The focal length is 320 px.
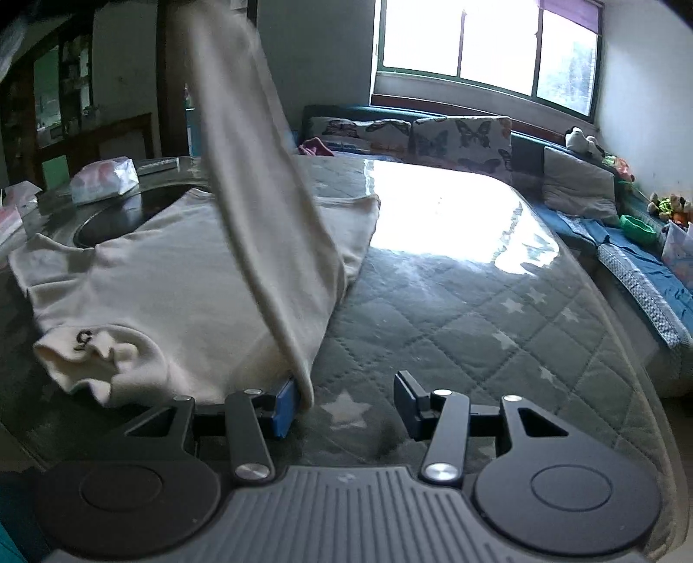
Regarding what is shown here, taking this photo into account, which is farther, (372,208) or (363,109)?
(363,109)

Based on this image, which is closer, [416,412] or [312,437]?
[416,412]

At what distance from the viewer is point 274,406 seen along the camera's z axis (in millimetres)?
98

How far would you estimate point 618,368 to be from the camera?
0.631ft

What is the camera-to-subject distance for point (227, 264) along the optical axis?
26.9 cm

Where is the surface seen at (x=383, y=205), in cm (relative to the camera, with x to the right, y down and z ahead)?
(5.1, -12.7, 42.0)

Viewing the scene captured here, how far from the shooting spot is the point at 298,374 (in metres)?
0.133

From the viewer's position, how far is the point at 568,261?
33.2 cm

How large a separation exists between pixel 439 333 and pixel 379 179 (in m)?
0.368

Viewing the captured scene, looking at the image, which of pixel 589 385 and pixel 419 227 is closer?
pixel 589 385

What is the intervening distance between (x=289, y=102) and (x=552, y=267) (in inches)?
80.07

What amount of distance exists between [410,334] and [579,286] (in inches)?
8.92

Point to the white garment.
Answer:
[243, 173]

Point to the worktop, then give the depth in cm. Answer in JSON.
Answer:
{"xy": [455, 312], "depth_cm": 24.3}

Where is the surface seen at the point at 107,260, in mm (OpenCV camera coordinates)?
(-241, -39, 259)

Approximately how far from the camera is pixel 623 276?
1.047 metres

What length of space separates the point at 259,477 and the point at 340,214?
338mm

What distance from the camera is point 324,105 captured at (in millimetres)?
1775

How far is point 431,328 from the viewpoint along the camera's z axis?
227 millimetres
